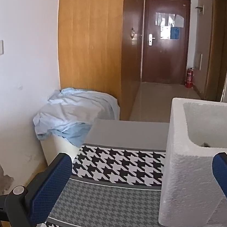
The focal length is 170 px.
The estimated distance from the spot at pixel <141, 123> to the worktop at pixel <113, 188> is 0.28 meters.
In camera coordinates, the worktop at pixel <113, 188> has a depth of 0.32 meters.
As for the spot at pixel <76, 160> and the spot at pixel <141, 123>, the farther away is the spot at pixel <141, 123>.
The depth of the spot at pixel <202, 130> is 0.29 meters.
In camera coordinates, the spot at pixel <219, 197> has a depth of 0.15 meters.
The vector from the spot at pixel <219, 197> to the spot at pixel <76, 160> has a length of 0.32 meters.
The spot at pixel <191, 61> has a depth from the camera of 3.48 meters.
